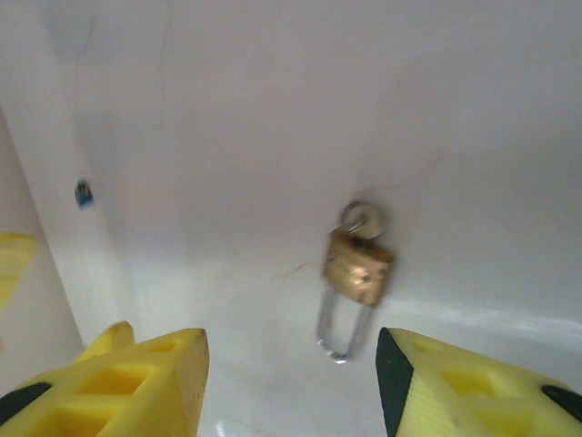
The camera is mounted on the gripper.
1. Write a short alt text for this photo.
A small brass padlock lies on a pale surface in front of two yellow gripper fingers.
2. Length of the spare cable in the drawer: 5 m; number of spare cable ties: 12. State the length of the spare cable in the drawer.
5 m
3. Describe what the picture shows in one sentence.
A slightly blurry view looks past yellow gripper fingers at a brass-coloured padlock with a long shackle on a whitish surface, with a tiny dark blue object off to the left.
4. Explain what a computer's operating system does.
It manages the computer's hardware and lets other programs run on it.
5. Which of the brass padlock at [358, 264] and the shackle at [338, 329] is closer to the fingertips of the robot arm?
The brass padlock.
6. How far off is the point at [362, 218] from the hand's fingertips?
7.9 cm.
